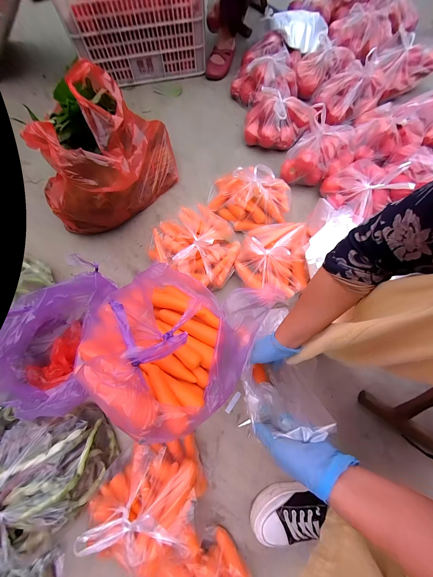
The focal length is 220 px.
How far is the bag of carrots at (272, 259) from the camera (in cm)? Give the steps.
Edge pixels: (234, 266), (307, 266)
Actual size ≈ 20.3 cm
Size in the image = 307 - 234 = 73 px
Depth = focal length × actual size / size in the image = 220 × 20.3 / 73 = 61.2 cm
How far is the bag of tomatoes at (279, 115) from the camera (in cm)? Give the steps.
Edge pixels: (275, 89), (250, 146)
Actual size ≈ 23.4 cm
Size in the image = √((275 - 250)² + (146 - 89)²) = 62 px
Depth = focal length × actual size / size in the image = 220 × 23.4 / 62 = 83.0 cm
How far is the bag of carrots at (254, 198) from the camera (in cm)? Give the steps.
Edge pixels: (208, 202), (290, 202)
Actual size ≈ 26.4 cm
Size in the image = 290 - 208 = 82 px
Depth = focal length × actual size / size in the image = 220 × 26.4 / 82 = 70.8 cm
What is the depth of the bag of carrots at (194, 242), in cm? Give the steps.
Edge pixels: (153, 229), (234, 271)
Actual size ≈ 28.0 cm
Size in the image = √((234 - 153)² + (271 - 229)²) = 91 px
Depth = focal length × actual size / size in the image = 220 × 28.0 / 91 = 67.7 cm
